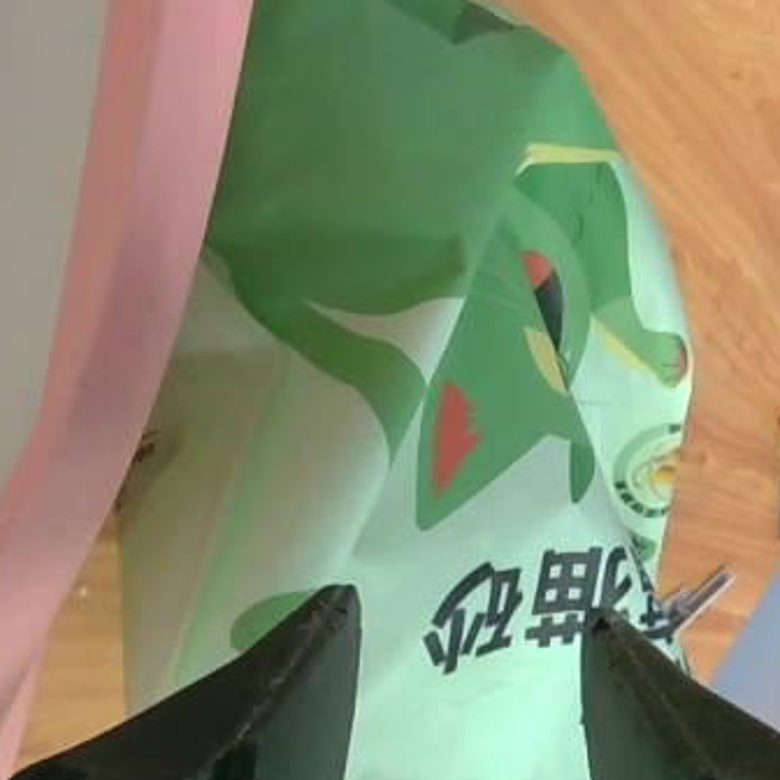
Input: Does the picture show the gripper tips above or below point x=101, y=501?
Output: Below.
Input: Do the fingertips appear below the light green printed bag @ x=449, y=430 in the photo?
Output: Yes.
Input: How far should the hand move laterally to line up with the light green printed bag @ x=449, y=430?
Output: 6 millimetres to the left.
